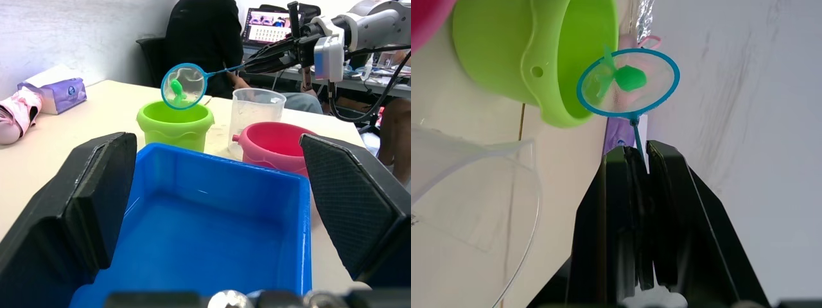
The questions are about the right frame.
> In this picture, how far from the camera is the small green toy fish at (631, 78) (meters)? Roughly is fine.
Roughly 0.19 m.
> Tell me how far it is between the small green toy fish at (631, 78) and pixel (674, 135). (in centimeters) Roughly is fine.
Roughly 54 cm.
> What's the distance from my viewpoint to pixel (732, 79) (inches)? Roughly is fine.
Roughly 25 in.
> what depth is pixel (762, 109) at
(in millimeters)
Roughly 614 mm.
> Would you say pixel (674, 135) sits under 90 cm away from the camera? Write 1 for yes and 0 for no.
1
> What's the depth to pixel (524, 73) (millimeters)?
Roughly 141 mm.
